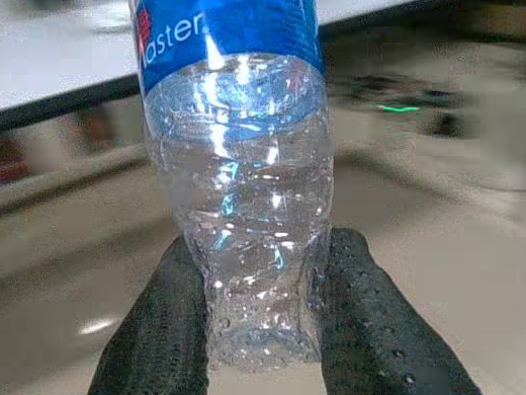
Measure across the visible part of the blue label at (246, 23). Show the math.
Actual size ~ 4.0 cm
Endpoints: (137, 37), (314, 15)
Size in the image = sqrt((314 - 137)**2 + (37 - 15)**2) = 178 px
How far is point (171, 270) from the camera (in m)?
0.082
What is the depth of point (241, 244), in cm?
8.6
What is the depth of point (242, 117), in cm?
8.5
